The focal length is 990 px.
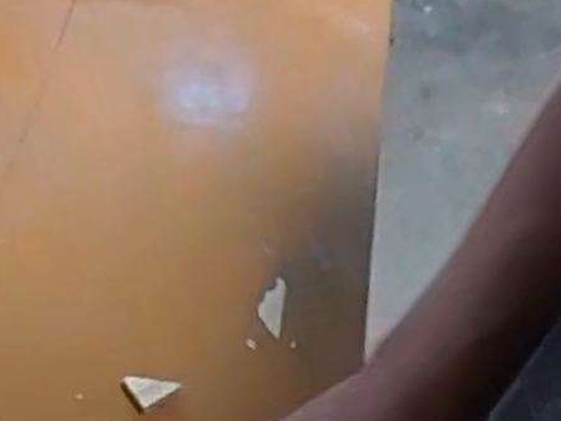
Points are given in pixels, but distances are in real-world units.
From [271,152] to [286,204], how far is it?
0.050 m

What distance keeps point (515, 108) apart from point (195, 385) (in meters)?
1.396

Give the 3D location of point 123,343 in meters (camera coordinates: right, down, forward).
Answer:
(-0.093, 0.079, 0.585)

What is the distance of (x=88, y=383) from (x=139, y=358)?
33 mm

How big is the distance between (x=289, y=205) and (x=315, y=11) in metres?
0.199

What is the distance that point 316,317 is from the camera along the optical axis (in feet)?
2.010

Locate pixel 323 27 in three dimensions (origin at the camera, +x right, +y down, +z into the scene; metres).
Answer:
(0.033, -0.144, 0.787)

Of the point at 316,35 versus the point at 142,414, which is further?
the point at 316,35

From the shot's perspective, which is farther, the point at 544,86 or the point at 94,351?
the point at 544,86

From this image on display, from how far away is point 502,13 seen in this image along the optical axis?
2.044 metres

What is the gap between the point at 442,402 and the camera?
1.384 ft

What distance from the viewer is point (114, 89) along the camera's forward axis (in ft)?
2.393

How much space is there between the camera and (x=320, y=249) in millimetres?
649

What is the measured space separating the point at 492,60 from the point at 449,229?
1.446ft

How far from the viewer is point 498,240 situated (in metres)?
0.443

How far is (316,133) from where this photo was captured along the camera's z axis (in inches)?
28.30

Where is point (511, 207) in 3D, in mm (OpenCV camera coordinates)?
(100, -1, 448)

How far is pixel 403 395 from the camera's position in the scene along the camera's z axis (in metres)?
0.423

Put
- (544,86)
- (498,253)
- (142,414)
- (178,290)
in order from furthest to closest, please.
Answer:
(544,86)
(178,290)
(142,414)
(498,253)

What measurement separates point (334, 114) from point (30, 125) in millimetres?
220

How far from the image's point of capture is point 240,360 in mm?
590

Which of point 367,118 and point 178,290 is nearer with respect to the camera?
point 178,290

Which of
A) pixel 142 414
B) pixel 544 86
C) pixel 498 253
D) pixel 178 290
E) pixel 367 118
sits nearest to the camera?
pixel 498 253
